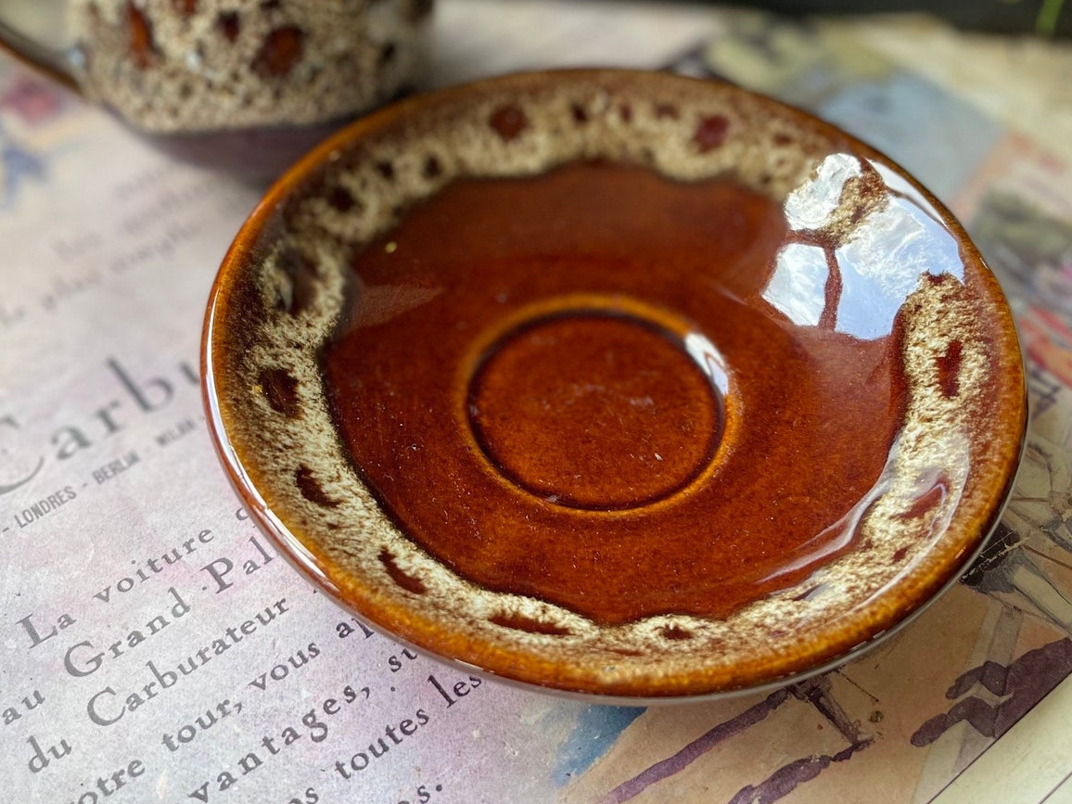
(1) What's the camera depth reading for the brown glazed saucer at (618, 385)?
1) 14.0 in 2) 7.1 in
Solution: 1) 14.0 in
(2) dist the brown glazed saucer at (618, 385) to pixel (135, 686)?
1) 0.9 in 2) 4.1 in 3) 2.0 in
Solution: 2) 4.1 in
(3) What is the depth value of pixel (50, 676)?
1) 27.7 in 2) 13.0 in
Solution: 2) 13.0 in
